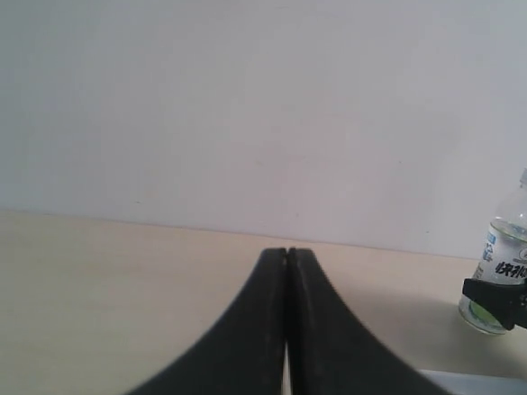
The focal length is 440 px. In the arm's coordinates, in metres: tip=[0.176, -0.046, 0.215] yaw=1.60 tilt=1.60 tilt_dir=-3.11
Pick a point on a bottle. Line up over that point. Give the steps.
Bottle: at (509, 255)
Where the gripper would land: below the picture
Error right in the picture ≈ 0.272 m
Error up in the picture ≈ 0.324 m
Picture right, in the arm's axes = (cos(yaw), sin(yaw)) = (cos(1.60), sin(1.60)) = (-0.029, 1.000)
Picture up, in the arm's axes = (-sin(yaw), cos(yaw)) = (-1.000, -0.029)
Move = error right × picture right + error up × picture up = 0.272 × (-0.029, 1.000) + 0.324 × (-1.000, -0.029) = (-0.332, 0.263) m
Target = tip + move = (0.176, -0.046) + (-0.332, 0.263) = (-0.156, 0.217) m
Length of the move = √((-0.332)² + 0.263²) = 0.424 m
Lined up before the move (within 0.02 m)? 0.424 ≥ 0.02, so no
